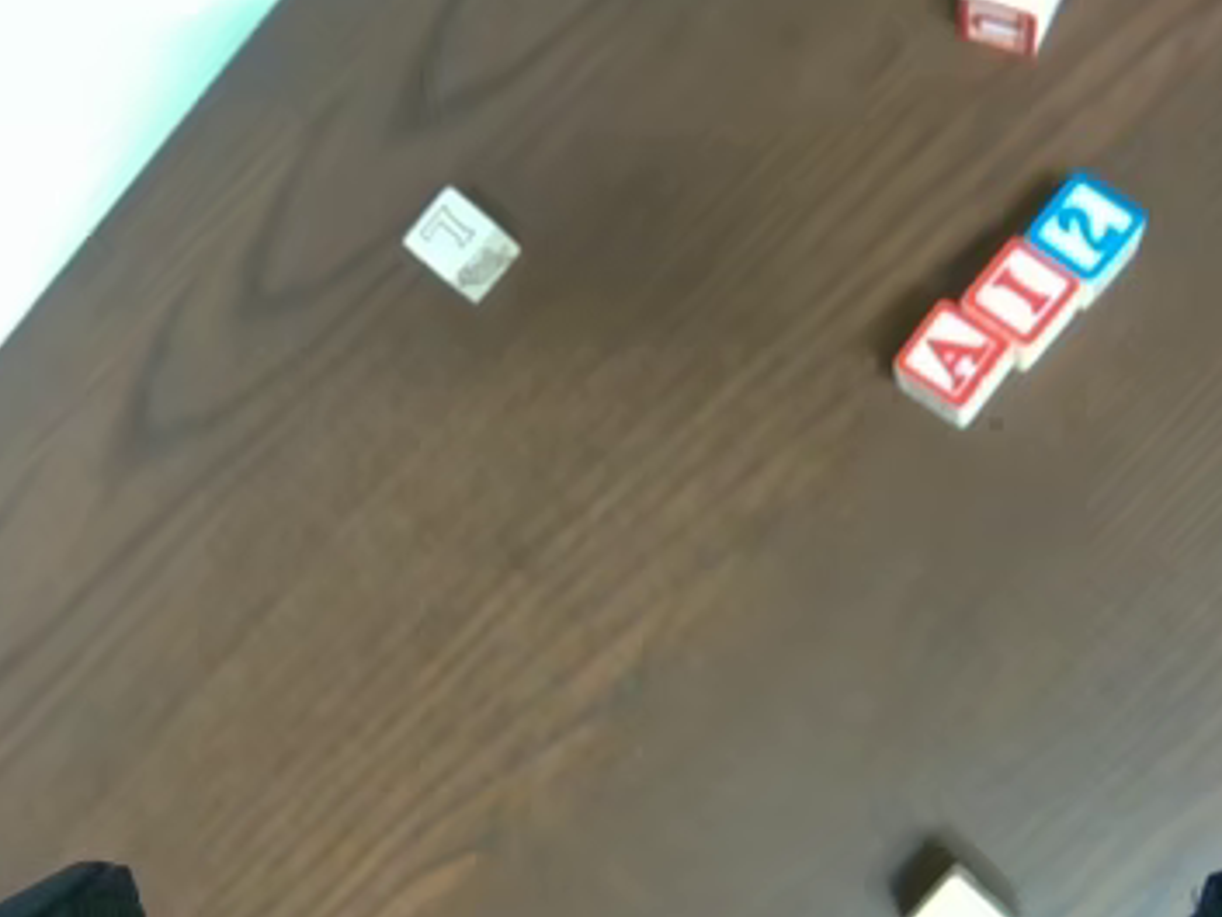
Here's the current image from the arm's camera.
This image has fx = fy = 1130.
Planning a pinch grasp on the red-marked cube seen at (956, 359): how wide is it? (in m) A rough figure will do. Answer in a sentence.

The real width of the red-marked cube seen at (956, 359) is roughly 0.03m.

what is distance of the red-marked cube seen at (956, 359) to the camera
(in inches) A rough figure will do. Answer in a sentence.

The red-marked cube seen at (956, 359) has a depth from the camera of 15in.

